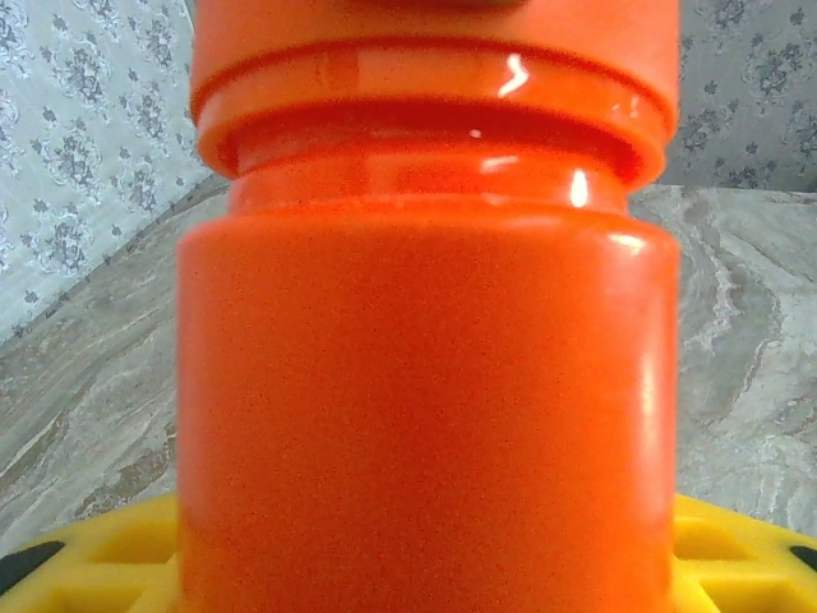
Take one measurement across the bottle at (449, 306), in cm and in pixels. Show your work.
True size ≈ 5.4 cm
Edge pixels: (179, 306), (675, 306)
Size in the image = 675 - 179 = 496 px
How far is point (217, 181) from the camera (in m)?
0.667
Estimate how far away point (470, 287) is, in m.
0.045
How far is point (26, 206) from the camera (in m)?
0.463
